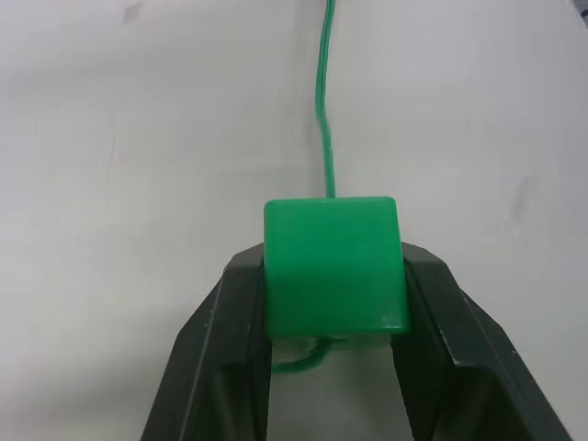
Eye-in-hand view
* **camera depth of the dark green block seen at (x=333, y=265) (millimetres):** 73
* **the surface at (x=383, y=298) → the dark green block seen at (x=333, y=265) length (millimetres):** 12
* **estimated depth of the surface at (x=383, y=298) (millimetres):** 70
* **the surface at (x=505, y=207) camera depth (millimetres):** 114
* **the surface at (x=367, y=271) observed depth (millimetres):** 72
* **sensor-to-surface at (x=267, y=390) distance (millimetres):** 72
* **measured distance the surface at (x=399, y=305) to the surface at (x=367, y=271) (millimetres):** 9
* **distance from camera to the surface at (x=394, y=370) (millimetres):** 82
